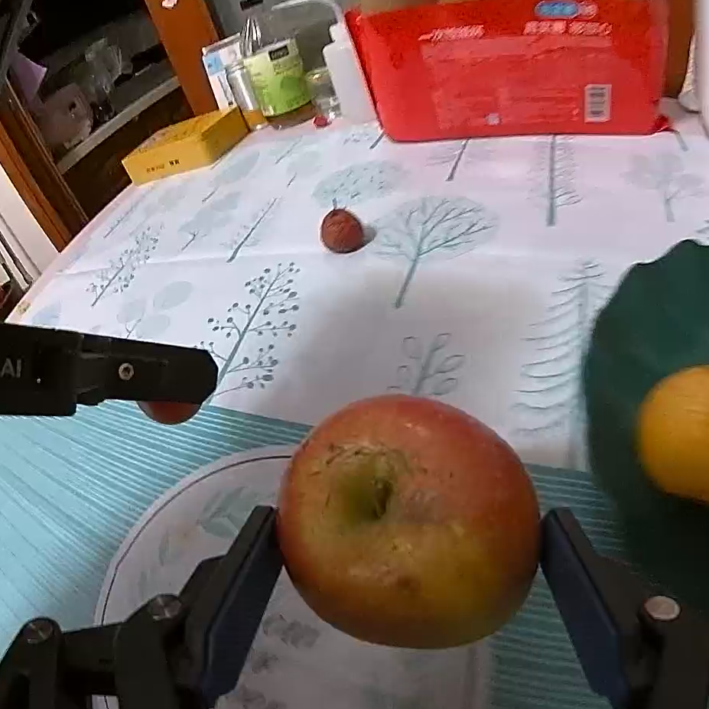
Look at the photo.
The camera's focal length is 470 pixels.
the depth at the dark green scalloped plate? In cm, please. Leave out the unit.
22.0

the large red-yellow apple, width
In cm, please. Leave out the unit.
5.9

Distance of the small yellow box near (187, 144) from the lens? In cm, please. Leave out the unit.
50.9

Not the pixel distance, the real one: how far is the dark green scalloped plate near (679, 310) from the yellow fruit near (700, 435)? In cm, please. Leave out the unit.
10.6

